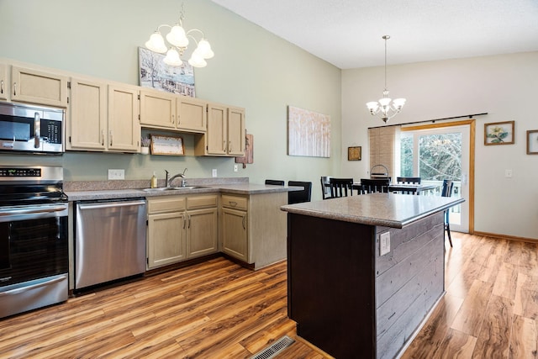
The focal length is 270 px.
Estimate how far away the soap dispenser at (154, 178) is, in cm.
325.6
